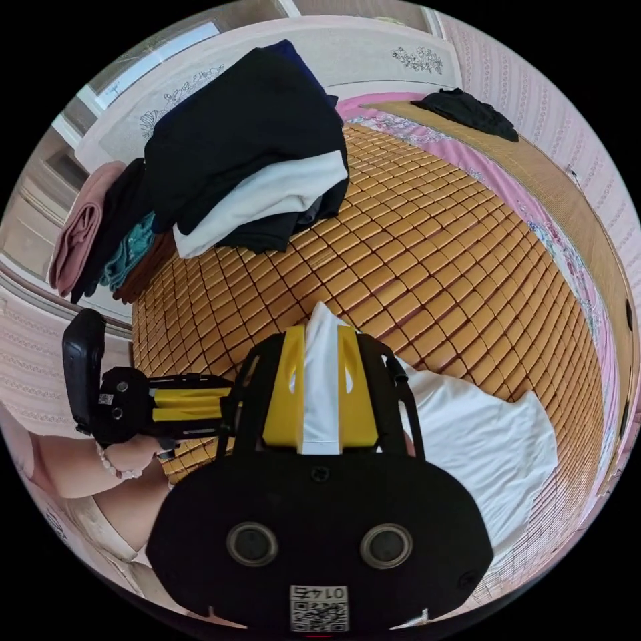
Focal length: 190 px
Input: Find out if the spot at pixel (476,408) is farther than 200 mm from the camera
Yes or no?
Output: No
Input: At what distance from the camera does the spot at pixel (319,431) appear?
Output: Roughly 118 mm
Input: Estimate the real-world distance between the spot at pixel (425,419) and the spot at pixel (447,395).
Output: Roughly 22 mm
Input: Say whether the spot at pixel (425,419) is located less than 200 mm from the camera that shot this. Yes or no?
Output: Yes
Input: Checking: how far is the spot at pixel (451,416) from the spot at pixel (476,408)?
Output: Roughly 21 mm
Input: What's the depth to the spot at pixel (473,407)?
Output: Roughly 97 mm
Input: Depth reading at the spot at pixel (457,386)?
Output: Roughly 104 mm
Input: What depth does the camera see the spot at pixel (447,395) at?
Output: Roughly 103 mm
